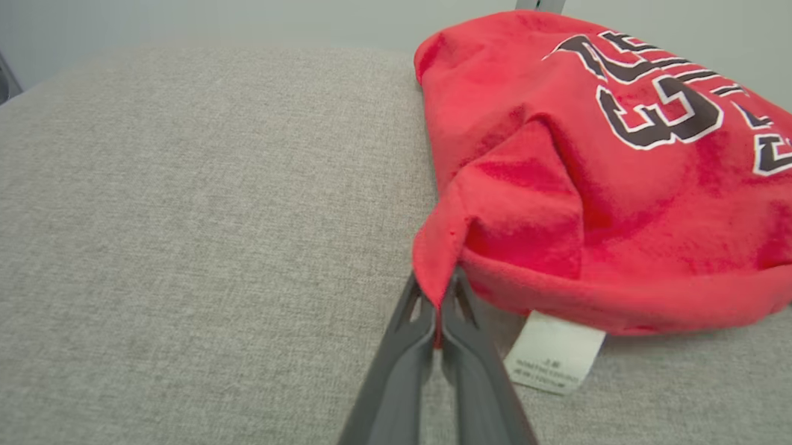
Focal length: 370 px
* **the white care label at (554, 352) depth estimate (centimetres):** 12.2
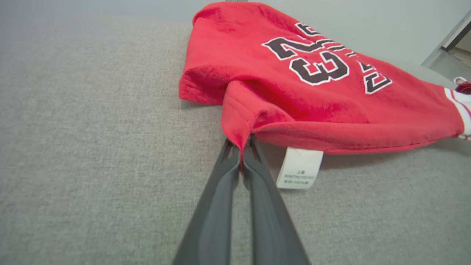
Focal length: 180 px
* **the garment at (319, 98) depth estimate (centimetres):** 17.3
